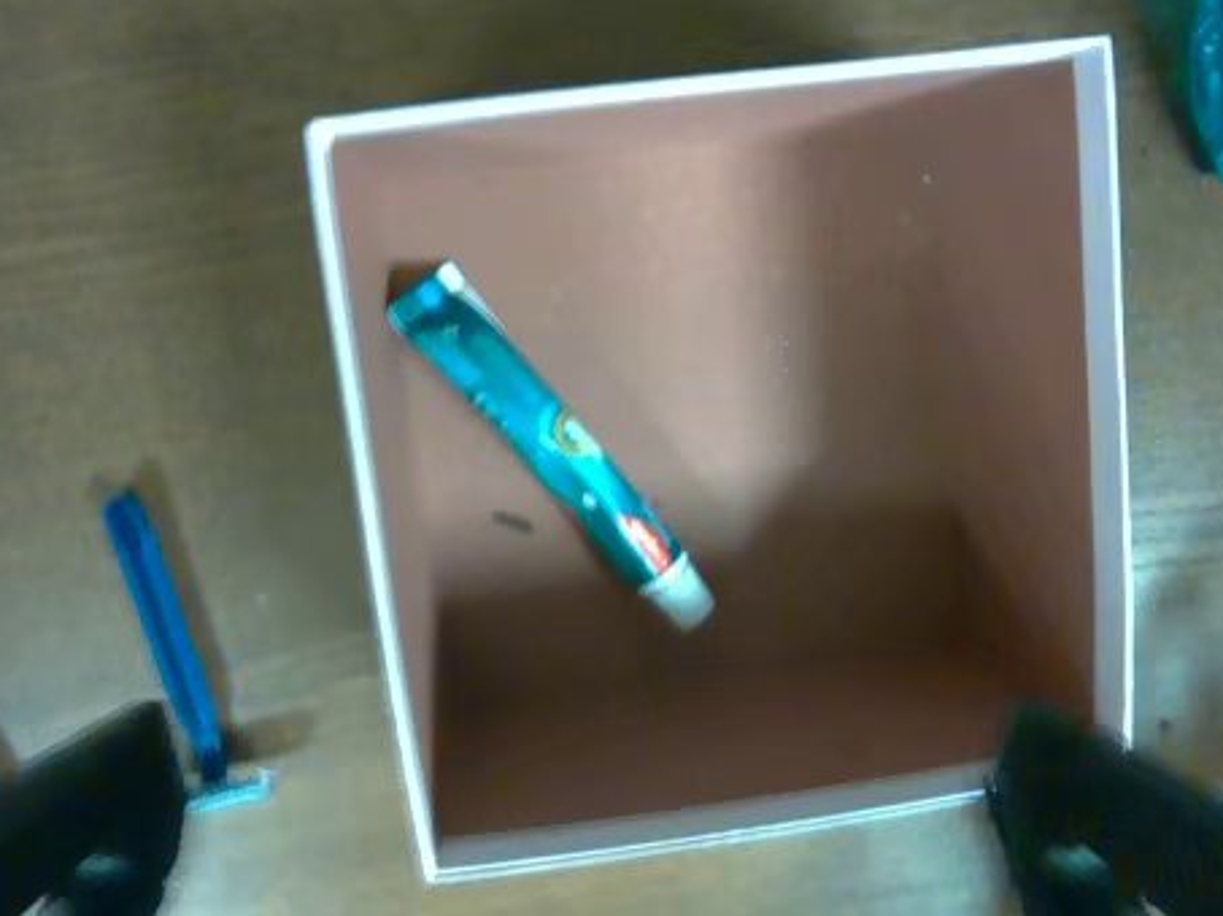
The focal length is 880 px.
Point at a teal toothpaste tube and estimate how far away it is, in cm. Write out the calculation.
Position in the image: (441, 314)
Opposite edges: (418, 287), (690, 626)
Size in the image = √((690 − 418)² + (626 − 287)²) = 435 px
True size ≈ 14.8 cm
Depth = focal length × true size / size in the image = 880 × 14.8 / 435 = 29.9 cm
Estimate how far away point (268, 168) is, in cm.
28.7
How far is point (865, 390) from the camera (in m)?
0.309
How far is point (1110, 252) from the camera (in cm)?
21.8
